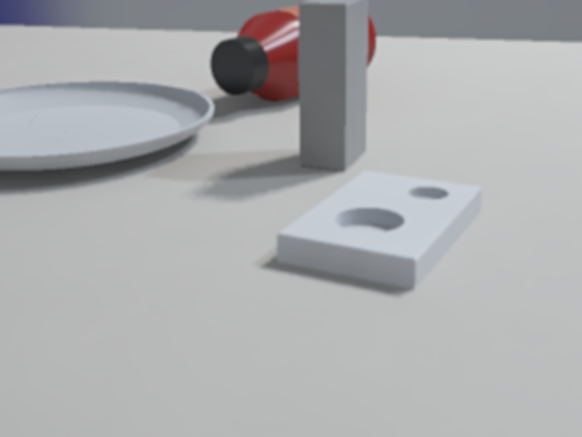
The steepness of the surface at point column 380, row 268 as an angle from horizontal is 90 degrees.
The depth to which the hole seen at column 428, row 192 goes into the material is 0.4 cm.
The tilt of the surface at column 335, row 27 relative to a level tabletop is 90 degrees.
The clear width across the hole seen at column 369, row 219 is 2.2 cm.
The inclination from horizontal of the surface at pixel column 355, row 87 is 90 degrees.
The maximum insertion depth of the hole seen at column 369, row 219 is 0.6 cm.
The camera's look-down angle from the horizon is 21 degrees.
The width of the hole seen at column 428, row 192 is 1.4 cm.
